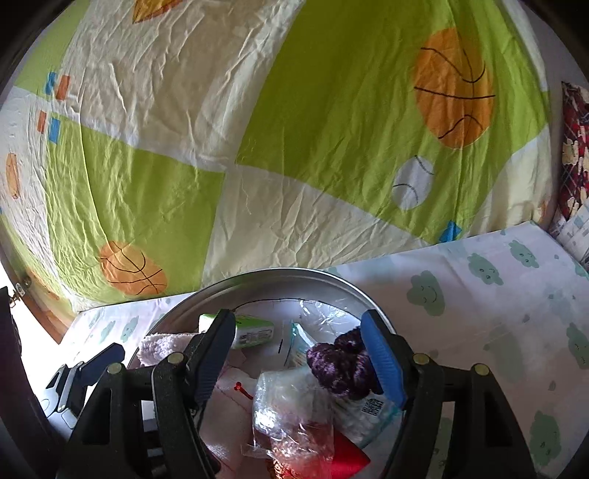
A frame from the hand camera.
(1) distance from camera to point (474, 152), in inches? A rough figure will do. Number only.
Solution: 8
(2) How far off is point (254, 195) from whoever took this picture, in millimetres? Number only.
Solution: 267
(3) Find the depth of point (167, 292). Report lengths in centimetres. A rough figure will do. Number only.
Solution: 37
